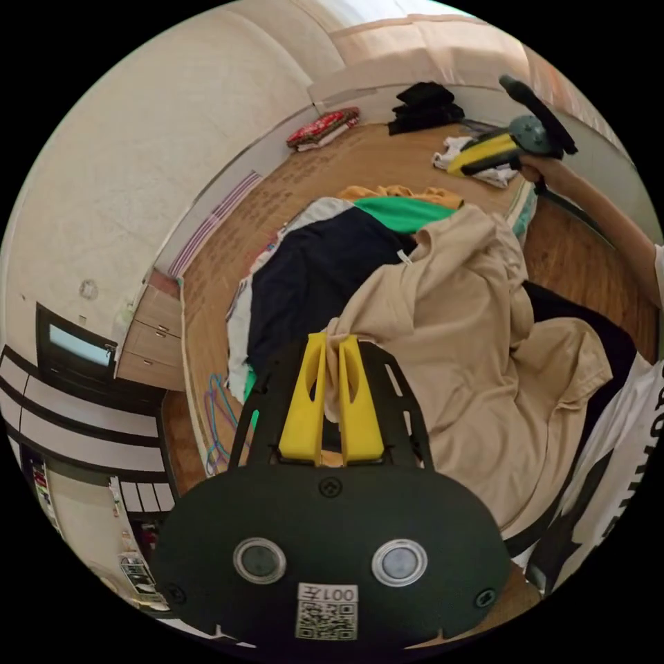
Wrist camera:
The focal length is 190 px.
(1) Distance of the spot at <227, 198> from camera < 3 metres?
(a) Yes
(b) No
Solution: (a)
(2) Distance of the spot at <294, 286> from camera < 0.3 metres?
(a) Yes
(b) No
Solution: (b)
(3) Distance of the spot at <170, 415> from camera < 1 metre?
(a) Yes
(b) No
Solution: (b)
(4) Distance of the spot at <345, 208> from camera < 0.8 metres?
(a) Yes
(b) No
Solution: (a)
